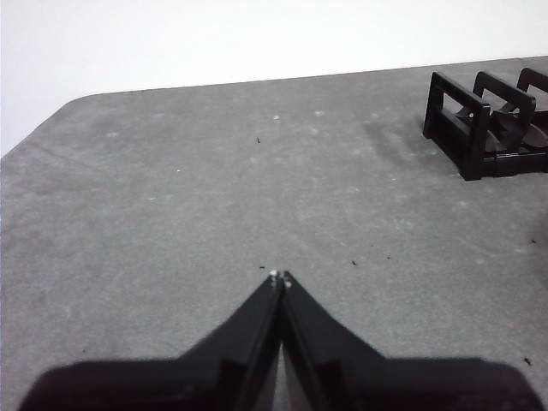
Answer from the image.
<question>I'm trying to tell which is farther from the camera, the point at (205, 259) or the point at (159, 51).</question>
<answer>the point at (159, 51)</answer>
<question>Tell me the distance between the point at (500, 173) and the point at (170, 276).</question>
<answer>about 33.5 centimetres</answer>
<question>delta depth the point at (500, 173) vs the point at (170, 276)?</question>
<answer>about 8.8 centimetres</answer>
